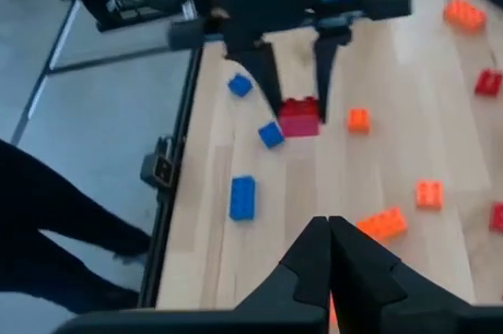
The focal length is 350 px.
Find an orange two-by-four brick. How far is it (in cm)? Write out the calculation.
Pixel: (385, 225)
Edge pixels: (377, 213), (388, 238)
Span in the image = √((388 - 377)² + (238 - 213)²) = 27 px
True span ≈ 3.5 cm
Distance = focal length × true span / span in the image = 350 × 3.5 / 27 = 45.4 cm
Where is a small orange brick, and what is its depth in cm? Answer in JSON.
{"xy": [358, 115], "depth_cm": 55.0}
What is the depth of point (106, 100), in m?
2.069
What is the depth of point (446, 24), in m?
0.609
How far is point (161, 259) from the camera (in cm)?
54.4
